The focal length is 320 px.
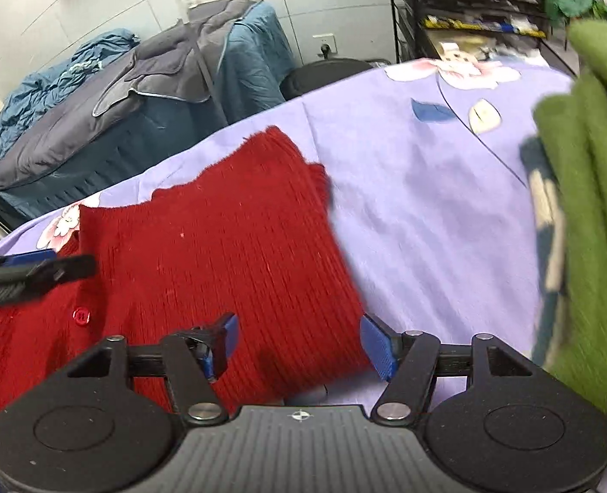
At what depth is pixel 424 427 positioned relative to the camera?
0.172 ft

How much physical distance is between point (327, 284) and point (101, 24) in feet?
5.812

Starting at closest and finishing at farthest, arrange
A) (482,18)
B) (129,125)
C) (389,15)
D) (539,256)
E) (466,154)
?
(539,256) → (466,154) → (482,18) → (129,125) → (389,15)

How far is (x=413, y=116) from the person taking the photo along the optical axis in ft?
0.973

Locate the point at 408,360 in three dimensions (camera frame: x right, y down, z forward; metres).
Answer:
(0.027, 0.030, 0.077)

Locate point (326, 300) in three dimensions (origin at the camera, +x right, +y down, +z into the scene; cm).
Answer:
(1.4, 3.3, 19.5)

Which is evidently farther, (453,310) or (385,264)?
(385,264)

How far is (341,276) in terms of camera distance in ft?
0.659

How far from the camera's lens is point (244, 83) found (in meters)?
0.774

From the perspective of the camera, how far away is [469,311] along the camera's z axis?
18.8 centimetres

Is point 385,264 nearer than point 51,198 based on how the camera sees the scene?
Yes

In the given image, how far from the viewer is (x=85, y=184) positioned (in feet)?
3.091

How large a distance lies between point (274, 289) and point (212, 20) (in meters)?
0.850

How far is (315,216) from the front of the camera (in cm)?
23.4

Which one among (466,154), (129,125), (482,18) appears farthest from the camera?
(129,125)

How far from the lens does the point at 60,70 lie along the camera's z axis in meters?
1.084

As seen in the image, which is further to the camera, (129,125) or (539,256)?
(129,125)

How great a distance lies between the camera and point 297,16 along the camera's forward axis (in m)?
1.071

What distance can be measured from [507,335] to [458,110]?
0.225 m

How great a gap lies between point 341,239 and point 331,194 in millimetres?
51

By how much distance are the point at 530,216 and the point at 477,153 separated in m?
0.078

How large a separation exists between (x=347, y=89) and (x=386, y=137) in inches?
4.44

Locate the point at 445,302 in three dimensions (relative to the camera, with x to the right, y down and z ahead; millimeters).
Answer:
(95, 38, 198)
